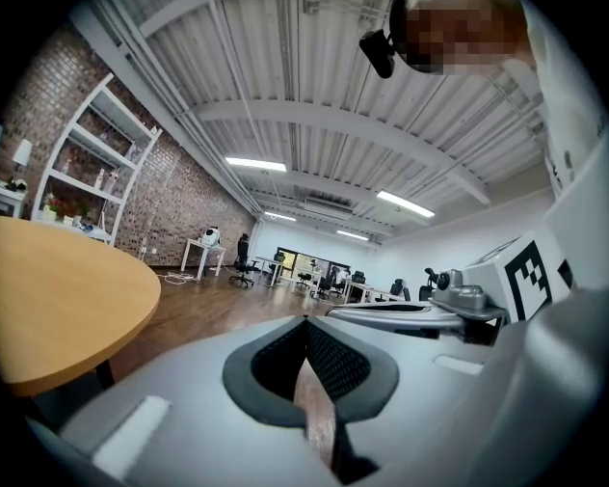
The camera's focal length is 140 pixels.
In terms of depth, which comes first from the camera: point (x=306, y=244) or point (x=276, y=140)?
Point (x=276, y=140) is in front.
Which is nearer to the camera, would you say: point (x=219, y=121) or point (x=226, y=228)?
Point (x=219, y=121) is in front.
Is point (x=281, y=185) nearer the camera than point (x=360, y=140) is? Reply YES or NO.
NO.
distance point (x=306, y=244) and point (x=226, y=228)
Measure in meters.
Best guess: 2.86 m.
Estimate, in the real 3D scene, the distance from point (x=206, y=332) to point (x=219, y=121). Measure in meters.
roughly 3.33 m
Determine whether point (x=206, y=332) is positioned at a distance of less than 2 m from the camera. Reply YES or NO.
YES.
